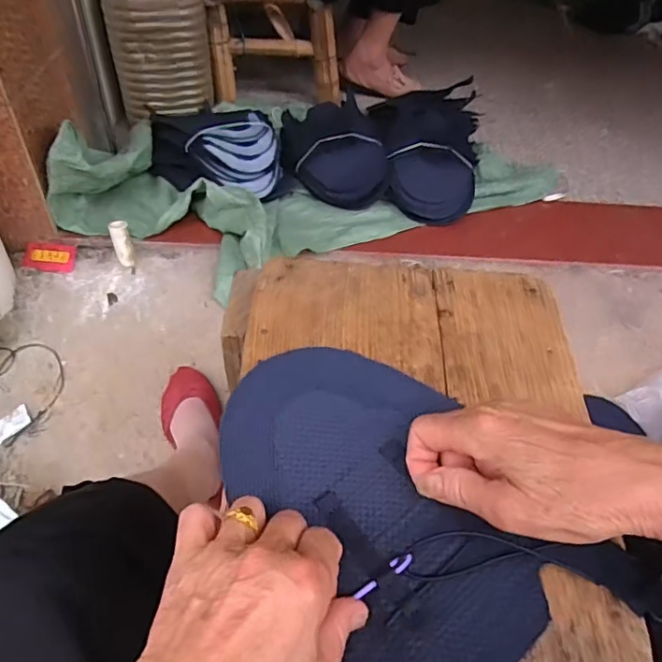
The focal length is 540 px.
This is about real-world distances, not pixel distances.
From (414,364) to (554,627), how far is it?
0.589 feet

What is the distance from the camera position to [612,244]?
1112mm

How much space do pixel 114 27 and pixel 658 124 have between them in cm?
137.5

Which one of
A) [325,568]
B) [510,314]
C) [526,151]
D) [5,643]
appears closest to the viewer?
[325,568]

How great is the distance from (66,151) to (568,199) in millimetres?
993

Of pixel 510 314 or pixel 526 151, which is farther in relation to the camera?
pixel 526 151

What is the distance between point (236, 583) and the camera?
230mm

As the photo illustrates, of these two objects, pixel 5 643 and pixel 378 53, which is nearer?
pixel 5 643

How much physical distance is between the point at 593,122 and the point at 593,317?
2.481 feet

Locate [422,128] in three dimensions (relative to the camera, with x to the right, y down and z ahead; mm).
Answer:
(179, -398, 1063)

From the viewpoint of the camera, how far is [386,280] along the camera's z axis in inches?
17.25

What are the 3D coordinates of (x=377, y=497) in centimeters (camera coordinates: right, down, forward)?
(2.8, 10.2, 32.9)

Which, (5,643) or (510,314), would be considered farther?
(510,314)

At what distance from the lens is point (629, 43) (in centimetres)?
192.0

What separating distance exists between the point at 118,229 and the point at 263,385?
0.69m

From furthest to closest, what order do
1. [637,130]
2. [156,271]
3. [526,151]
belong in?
1. [637,130]
2. [526,151]
3. [156,271]

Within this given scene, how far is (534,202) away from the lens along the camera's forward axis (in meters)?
1.13

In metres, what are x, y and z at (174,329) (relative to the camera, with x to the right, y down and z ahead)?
(-0.263, -0.002, 0.909)

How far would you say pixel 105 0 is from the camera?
1.04m

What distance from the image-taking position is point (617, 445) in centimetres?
25.8

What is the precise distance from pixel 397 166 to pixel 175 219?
1.445 ft

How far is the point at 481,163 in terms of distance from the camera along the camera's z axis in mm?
1179

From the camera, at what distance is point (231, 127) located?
3.514 ft
